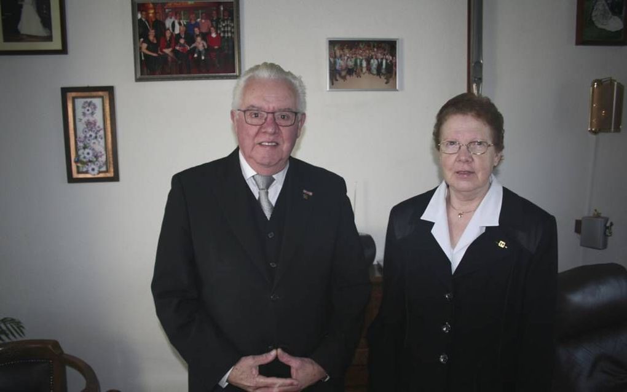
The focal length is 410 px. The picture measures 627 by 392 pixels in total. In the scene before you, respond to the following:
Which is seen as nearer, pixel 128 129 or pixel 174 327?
pixel 174 327

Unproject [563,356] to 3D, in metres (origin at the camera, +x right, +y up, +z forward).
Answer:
(1.06, -0.68, 1.73)

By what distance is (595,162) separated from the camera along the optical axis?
104 inches

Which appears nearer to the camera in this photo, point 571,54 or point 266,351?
point 266,351

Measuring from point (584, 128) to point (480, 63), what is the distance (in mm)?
890

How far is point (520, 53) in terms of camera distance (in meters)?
2.52

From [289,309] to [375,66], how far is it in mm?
1657

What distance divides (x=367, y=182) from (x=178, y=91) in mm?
1248

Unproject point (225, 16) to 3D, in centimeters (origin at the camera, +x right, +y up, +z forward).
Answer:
(-50, 103, 232)

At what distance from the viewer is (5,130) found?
2324 millimetres

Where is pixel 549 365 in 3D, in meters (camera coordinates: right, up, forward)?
(0.75, -0.54, 1.29)

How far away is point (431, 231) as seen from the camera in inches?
54.0

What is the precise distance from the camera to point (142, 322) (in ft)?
8.07

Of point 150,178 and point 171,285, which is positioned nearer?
point 171,285

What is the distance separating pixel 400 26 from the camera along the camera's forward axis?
7.93 ft

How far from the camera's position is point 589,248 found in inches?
106

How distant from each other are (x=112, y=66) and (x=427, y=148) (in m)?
1.92

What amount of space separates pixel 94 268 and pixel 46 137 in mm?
813

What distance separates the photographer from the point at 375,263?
2457 millimetres

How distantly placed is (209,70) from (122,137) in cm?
64

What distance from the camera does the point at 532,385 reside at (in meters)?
1.28
